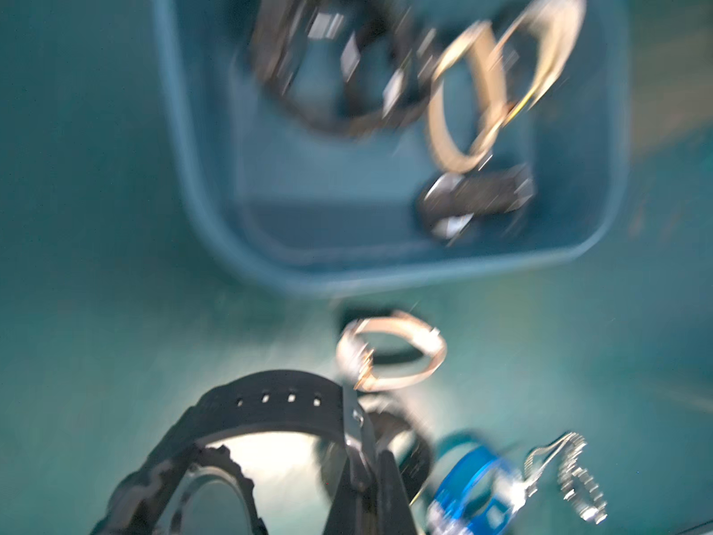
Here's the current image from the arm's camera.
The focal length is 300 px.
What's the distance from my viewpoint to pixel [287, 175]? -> around 185 millimeters
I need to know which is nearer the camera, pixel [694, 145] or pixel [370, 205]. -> pixel [370, 205]
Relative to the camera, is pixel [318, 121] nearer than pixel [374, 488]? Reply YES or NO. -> NO
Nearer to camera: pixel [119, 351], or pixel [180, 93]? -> pixel [180, 93]
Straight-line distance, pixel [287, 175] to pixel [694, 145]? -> around 396 millimeters
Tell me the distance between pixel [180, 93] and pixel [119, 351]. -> around 134 millimeters
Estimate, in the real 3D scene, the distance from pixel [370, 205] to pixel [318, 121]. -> around 57 millimeters
